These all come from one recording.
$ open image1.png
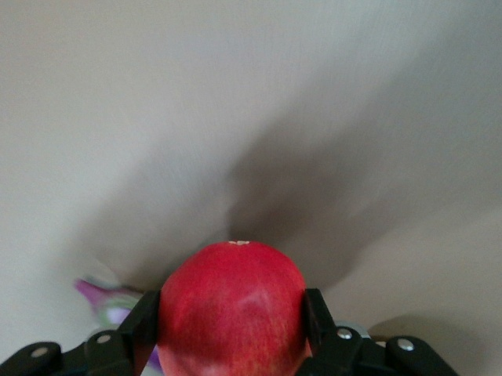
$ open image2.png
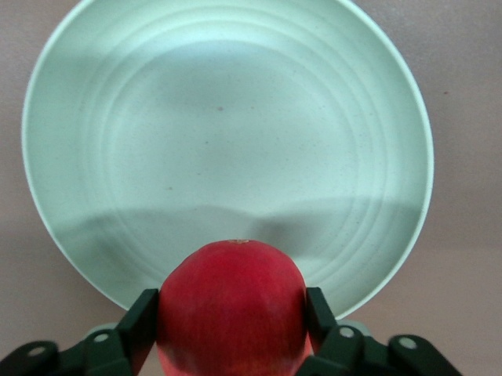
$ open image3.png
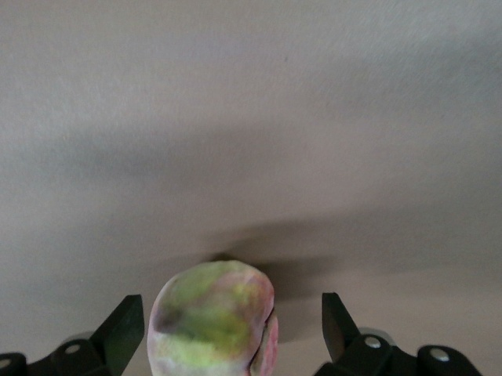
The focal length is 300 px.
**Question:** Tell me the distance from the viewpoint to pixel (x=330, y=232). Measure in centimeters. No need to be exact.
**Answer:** 18 cm

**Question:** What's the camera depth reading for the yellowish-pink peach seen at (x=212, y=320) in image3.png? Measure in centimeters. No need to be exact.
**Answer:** 14 cm

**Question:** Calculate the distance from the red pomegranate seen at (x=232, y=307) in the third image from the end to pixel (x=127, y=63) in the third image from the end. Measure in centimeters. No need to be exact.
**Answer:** 15 cm

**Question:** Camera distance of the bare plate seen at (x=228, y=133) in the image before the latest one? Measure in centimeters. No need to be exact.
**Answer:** 18 cm

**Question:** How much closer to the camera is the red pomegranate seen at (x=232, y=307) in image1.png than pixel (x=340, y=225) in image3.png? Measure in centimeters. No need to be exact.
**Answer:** 6 cm

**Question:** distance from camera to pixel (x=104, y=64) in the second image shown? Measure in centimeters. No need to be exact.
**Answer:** 16 cm

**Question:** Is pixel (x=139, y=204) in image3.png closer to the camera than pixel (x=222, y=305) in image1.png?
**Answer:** No

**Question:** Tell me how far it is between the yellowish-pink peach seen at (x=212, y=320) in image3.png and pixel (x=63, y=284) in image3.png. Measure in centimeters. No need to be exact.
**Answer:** 13 cm

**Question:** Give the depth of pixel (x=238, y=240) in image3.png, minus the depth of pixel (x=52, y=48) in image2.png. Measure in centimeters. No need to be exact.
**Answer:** 4 cm

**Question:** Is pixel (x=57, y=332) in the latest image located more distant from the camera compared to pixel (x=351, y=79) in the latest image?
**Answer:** Yes

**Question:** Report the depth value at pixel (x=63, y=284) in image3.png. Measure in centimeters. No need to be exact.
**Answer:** 21 cm

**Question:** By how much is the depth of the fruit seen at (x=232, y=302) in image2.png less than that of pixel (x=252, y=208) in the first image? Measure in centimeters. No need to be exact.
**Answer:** 7 cm

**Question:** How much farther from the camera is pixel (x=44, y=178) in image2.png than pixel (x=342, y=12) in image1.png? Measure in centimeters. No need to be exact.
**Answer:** 3 cm

